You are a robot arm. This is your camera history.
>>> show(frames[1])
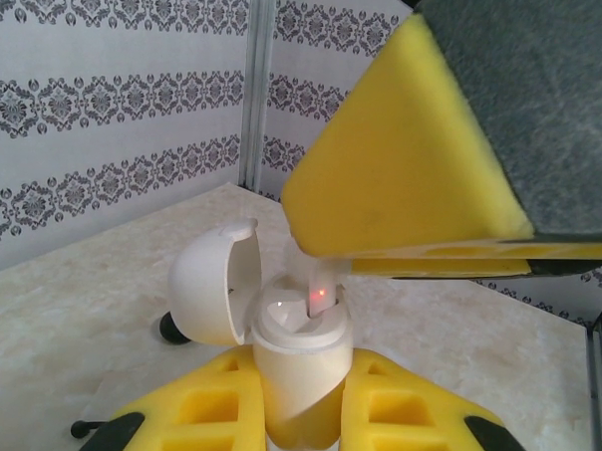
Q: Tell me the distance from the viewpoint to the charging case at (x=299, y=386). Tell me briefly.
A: The camera is 7.1 centimetres from the charging case at (x=299, y=386).
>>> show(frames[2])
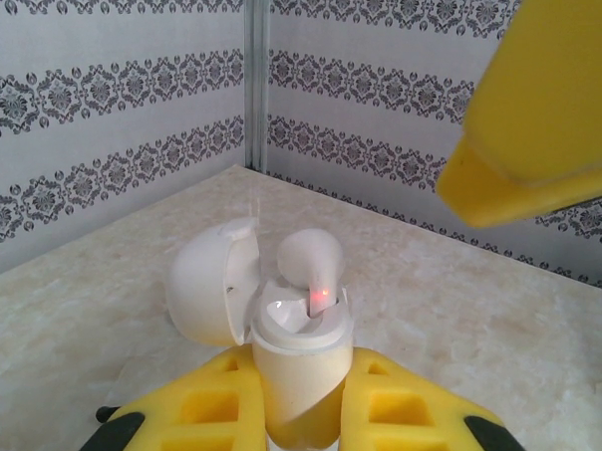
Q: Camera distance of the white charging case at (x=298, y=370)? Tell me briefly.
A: The depth is 7.0 centimetres.
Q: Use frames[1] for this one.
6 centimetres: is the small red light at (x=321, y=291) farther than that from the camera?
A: yes
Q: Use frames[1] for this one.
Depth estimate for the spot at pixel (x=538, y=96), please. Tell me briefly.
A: Maybe 5.1 centimetres.
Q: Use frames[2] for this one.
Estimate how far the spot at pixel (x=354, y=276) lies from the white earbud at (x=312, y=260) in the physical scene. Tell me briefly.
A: That's roughly 48.8 centimetres.
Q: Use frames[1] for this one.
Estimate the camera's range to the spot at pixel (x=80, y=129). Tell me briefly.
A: Approximately 56.6 centimetres.
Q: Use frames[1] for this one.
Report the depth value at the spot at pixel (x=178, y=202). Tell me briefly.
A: Roughly 78.1 centimetres.
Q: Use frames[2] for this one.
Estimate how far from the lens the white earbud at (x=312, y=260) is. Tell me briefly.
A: The camera is 8.4 centimetres from the white earbud at (x=312, y=260).
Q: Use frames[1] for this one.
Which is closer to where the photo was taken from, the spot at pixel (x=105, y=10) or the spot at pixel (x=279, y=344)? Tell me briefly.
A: The spot at pixel (x=279, y=344) is nearer.
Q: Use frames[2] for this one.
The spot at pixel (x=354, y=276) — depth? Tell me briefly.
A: It's 56.3 centimetres away.
